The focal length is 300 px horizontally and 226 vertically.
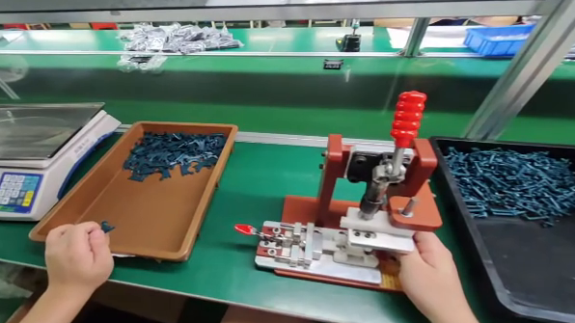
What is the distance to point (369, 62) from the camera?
1.20 metres

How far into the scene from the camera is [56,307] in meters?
0.37

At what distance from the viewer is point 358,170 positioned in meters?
0.36

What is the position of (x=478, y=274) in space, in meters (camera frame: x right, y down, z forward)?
(0.234, 0.184, 0.443)

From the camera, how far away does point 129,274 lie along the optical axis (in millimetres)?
458

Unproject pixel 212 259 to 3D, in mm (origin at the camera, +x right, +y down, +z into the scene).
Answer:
(-116, 195, 475)

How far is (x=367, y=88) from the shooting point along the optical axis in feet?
4.51

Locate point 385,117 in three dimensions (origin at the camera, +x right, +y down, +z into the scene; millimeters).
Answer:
(458, -284, 1485)

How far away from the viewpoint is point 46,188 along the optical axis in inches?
19.75

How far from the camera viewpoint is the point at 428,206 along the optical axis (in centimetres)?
39.4

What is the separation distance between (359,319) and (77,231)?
0.40 meters

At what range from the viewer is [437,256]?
1.299ft

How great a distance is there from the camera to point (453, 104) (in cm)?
149.8
